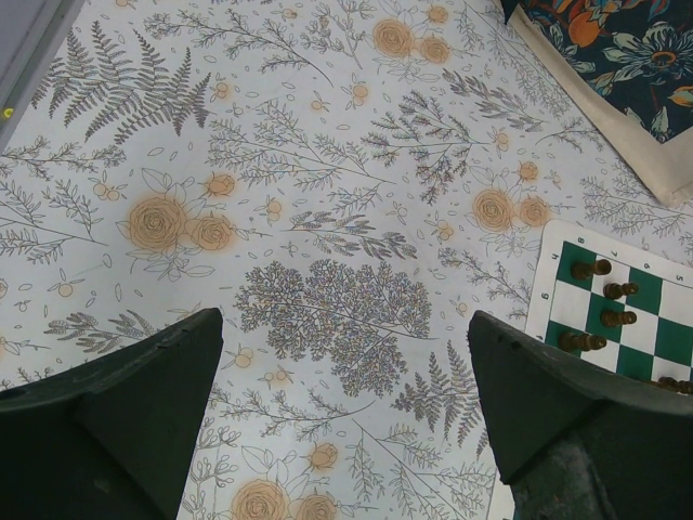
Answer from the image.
In this photo, of the spot at pixel <201, 21> and the spot at pixel <145, 493>, the one closer to the camera is the spot at pixel <145, 493>.
From where the picture was taken, the spot at pixel <646, 360> is about 37.8 centimetres away.
The depth of the spot at pixel <382, 41> is 38.3 centimetres.
The vector from the spot at pixel <397, 225> to the spot at pixel <646, 360> has a length of 25.9 centimetres.
Between the spot at pixel <382, 41> and the spot at pixel <201, 21>, the distance is 15.8 centimetres.
The image puts the spot at pixel <180, 77> at a depth of 34.0 centimetres.
The spot at pixel <567, 229> lies at roughly 38.5 centimetres from the camera.
The actual distance between the spot at pixel <567, 229> and the spot at pixel <180, 77> is close to 36.2 centimetres.
